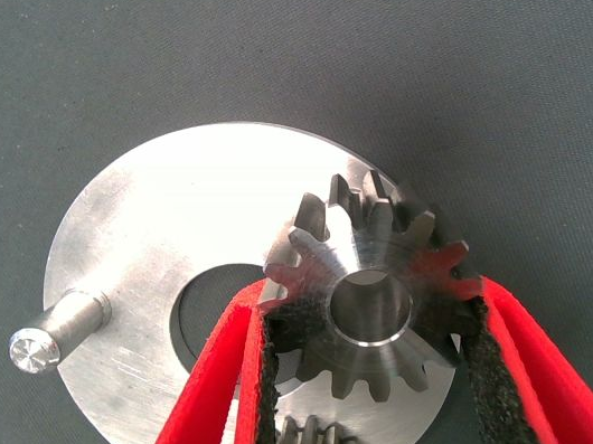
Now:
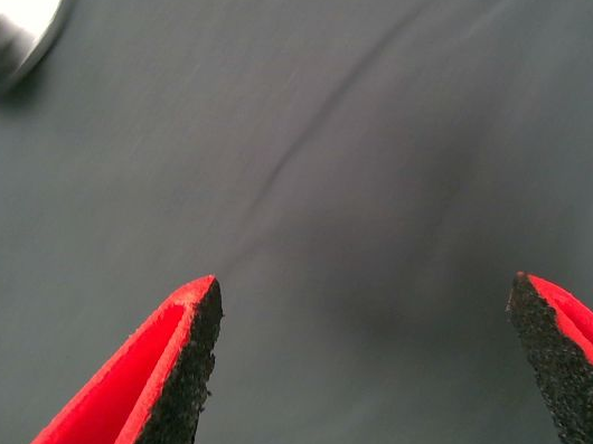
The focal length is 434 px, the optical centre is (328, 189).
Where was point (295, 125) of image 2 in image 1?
out of view
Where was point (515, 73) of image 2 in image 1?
out of view
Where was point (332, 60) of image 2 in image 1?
out of view
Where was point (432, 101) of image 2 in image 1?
out of view
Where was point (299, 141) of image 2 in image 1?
out of view
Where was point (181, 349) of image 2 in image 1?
on the gripper
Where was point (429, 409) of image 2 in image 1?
out of view
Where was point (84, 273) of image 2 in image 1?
out of view
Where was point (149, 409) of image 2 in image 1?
on the gripper
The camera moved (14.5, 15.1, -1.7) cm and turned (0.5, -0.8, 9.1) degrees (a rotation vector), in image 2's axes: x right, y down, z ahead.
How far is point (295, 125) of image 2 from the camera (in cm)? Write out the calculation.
Match in image 1: out of view, so can't triangulate
Estimated depth ≈ 17.4 cm
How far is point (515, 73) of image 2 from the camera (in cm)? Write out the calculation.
Match in image 1: out of view, so can't triangulate
Estimated depth ≈ 16.6 cm
